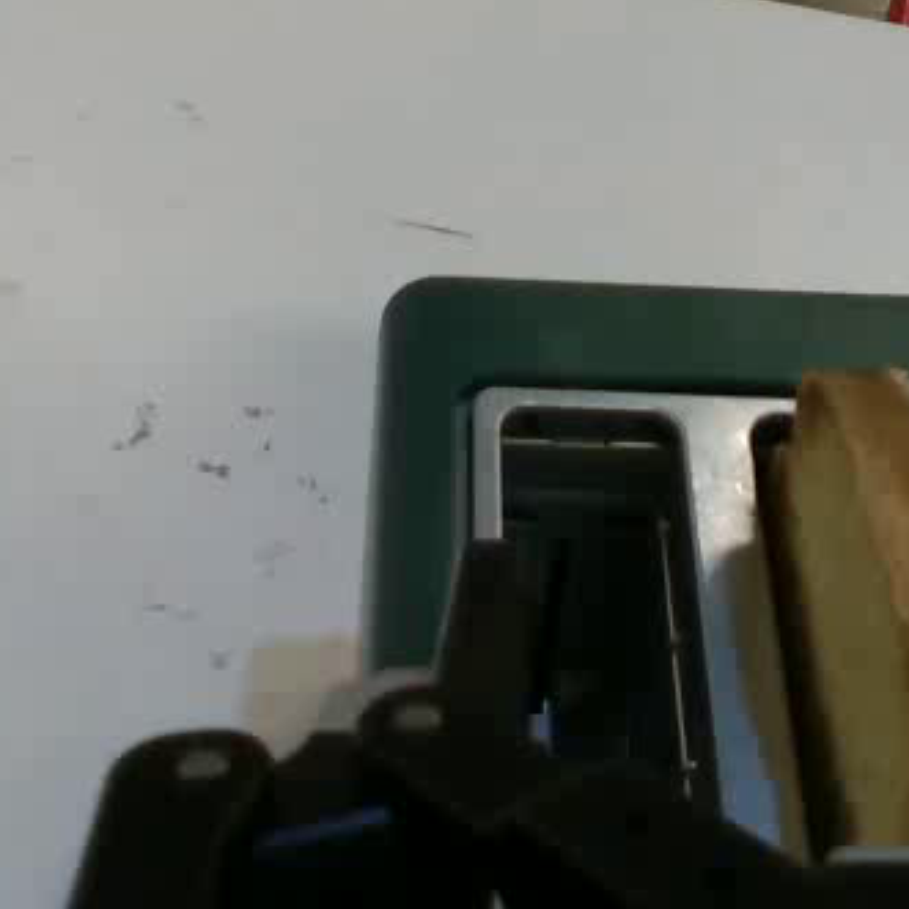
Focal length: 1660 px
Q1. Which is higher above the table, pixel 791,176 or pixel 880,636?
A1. pixel 880,636

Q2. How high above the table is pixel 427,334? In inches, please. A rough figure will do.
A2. 6 in

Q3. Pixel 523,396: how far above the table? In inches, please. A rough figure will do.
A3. 7 in

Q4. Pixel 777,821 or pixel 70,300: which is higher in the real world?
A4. pixel 777,821

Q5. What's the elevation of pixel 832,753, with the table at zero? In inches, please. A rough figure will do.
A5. 7 in

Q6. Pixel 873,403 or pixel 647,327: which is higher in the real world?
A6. pixel 873,403

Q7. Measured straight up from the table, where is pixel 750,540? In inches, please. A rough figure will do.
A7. 7 in

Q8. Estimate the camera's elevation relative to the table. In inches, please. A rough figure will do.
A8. 16 in

